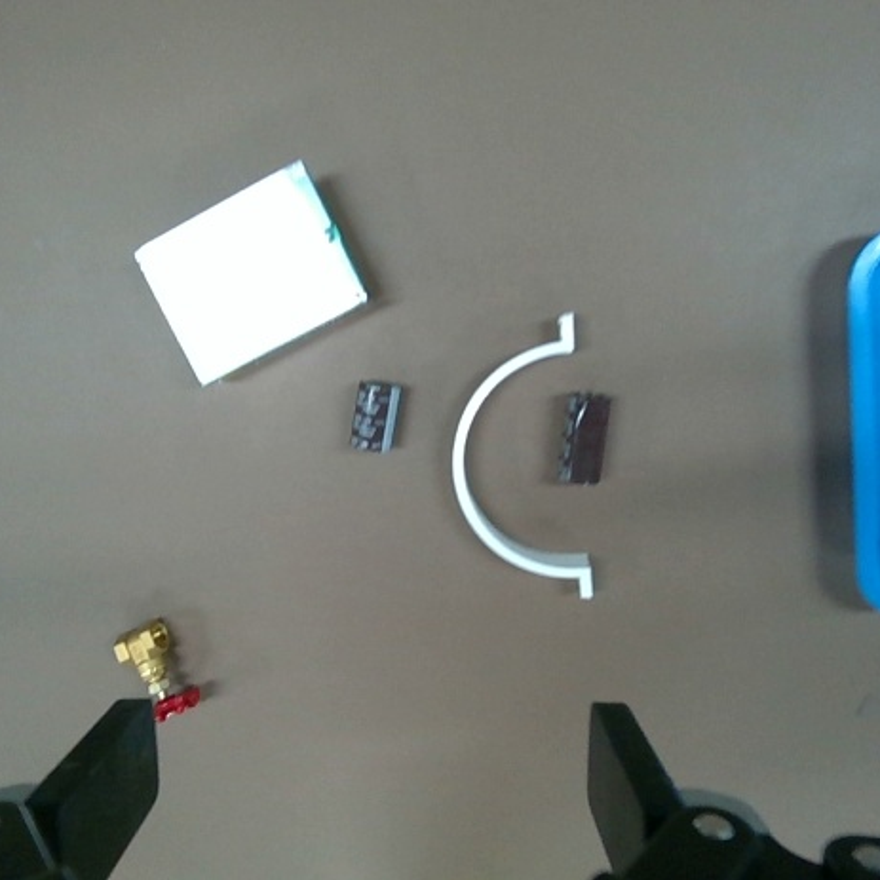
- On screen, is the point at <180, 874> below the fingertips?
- Yes.
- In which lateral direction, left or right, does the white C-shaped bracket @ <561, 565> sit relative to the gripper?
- To center on the white C-shaped bracket @ <561, 565>, the arm must translate right.
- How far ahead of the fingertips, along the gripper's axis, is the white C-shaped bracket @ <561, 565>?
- The approach depth from the fingertips to the white C-shaped bracket @ <561, 565> is about 36.3 centimetres.
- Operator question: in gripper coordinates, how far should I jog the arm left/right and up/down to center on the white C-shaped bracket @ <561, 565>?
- Aligning the claw with the white C-shaped bracket @ <561, 565> in the gripper's own frame takes 11.2 centimetres to the right and 4.2 centimetres down.
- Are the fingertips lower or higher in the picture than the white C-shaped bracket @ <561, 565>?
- The fingertips are lower in the picture.
